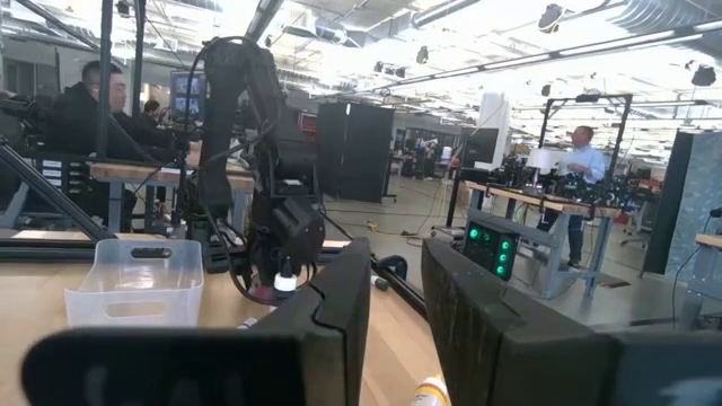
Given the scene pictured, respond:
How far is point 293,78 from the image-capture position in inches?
201.29

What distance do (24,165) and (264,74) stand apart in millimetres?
441

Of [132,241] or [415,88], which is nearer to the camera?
[132,241]

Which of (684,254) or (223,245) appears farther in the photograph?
(684,254)

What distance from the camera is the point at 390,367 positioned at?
18.34 inches

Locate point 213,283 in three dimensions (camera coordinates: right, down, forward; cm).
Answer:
(-26.0, 14.1, 63.3)

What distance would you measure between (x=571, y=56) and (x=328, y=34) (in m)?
2.951

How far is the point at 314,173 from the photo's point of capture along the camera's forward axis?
51.8cm

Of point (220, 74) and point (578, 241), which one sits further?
point (578, 241)

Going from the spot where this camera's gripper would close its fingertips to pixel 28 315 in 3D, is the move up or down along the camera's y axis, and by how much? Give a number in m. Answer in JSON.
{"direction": "down", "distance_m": 0.126}

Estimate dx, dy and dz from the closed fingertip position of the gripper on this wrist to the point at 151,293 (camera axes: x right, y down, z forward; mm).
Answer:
(-251, 85, 301)

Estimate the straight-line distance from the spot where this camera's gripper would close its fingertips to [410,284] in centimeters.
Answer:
62.8

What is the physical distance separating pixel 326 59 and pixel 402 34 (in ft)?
3.539

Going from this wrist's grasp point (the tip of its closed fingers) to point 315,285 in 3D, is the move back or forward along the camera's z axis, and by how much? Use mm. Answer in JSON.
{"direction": "back", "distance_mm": 34}

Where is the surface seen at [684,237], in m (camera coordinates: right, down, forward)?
(3.068, 0.327, 3.404)

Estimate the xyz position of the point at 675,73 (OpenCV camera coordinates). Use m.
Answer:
(3.622, -1.494, 4.136)

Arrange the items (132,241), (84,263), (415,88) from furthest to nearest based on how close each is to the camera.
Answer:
1. (415,88)
2. (84,263)
3. (132,241)

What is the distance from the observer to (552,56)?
13.999 feet

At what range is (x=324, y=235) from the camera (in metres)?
0.505

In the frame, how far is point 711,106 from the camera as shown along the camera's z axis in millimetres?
4147

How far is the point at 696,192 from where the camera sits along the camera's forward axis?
10.970 feet

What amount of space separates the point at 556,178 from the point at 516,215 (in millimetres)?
909

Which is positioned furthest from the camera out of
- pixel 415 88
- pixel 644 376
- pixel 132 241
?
pixel 415 88

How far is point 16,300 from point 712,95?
595.4 centimetres

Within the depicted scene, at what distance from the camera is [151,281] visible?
1.913 feet

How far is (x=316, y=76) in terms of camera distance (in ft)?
16.796

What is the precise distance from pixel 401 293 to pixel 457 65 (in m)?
4.773
